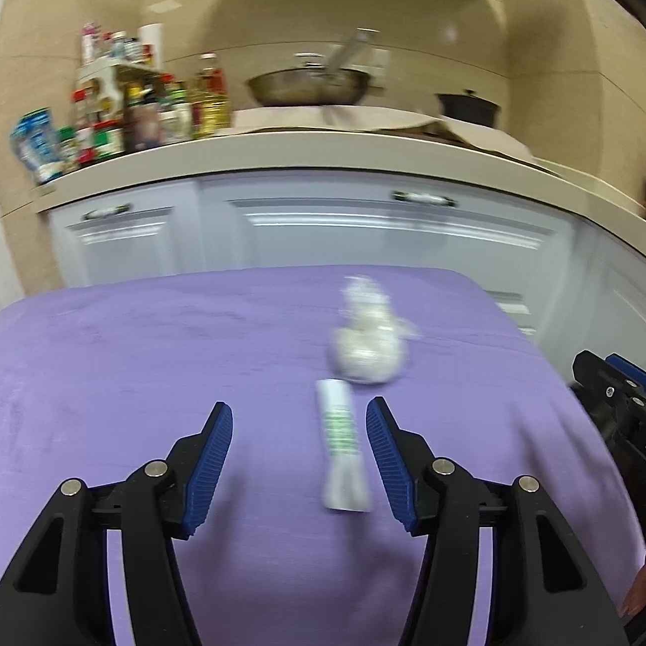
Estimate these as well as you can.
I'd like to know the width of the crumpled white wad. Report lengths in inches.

I'd estimate 2.1 inches.

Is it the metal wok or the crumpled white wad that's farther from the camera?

The metal wok is the more distant one.

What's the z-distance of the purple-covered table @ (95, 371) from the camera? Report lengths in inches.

Close to 9.3 inches.

